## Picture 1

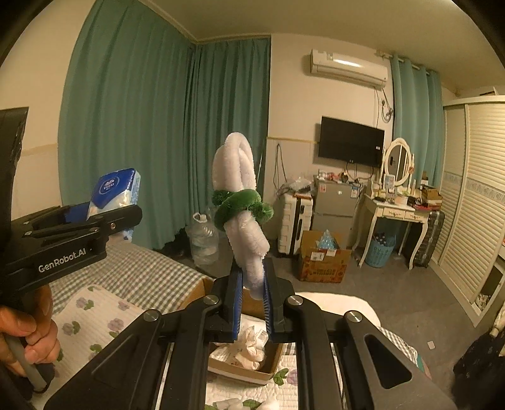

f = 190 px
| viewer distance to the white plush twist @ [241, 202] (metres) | 0.10 |
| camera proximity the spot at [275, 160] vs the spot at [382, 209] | spot at [382, 209] |
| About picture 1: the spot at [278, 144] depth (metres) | 1.93 |
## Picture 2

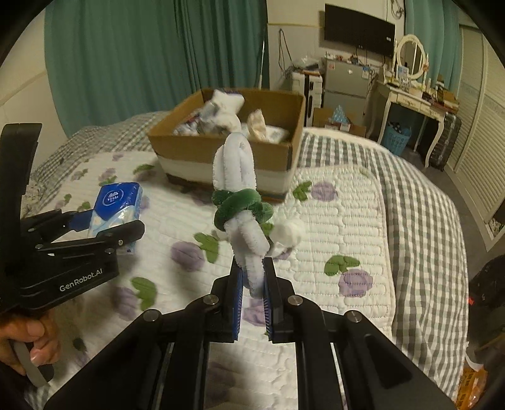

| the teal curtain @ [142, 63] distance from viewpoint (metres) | 1.02 |
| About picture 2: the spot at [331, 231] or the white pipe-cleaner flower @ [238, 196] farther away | spot at [331, 231] |
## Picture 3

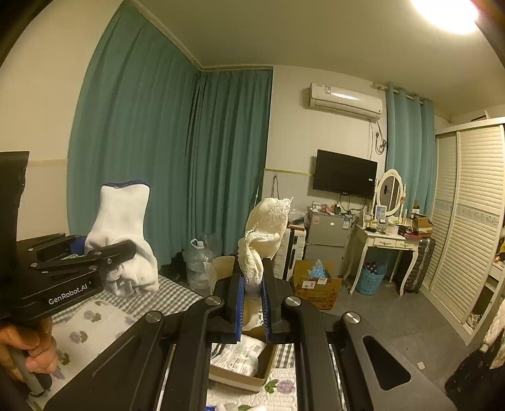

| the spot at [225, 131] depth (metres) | 2.10 |
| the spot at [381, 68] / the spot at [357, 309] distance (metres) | 2.49 |
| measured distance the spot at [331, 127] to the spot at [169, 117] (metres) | 1.71 |
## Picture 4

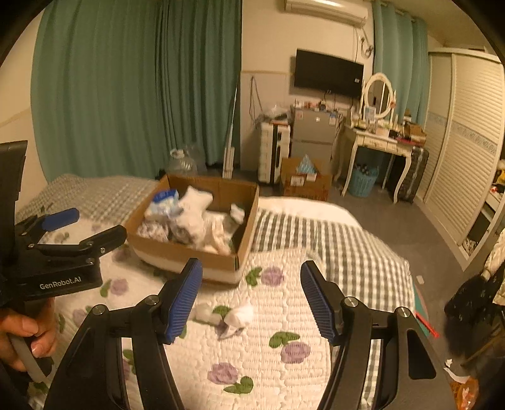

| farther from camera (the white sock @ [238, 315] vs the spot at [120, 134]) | spot at [120, 134] |
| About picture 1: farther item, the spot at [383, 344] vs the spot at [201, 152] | spot at [201, 152] |
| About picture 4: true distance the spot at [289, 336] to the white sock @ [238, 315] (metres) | 0.09 |
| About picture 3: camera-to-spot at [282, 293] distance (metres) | 0.09 |
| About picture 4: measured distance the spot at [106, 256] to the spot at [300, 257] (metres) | 0.42 |
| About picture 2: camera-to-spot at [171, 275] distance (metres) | 0.21 |
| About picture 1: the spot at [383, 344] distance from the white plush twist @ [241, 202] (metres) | 0.09 |
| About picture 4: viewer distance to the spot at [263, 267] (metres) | 0.37 |
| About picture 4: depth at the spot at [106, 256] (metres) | 0.34 |
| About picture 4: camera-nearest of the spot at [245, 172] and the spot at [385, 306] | spot at [385, 306] |
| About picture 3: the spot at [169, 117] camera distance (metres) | 1.62 |
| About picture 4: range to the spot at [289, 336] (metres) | 0.26 |
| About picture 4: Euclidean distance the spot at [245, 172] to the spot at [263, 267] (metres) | 1.87 |
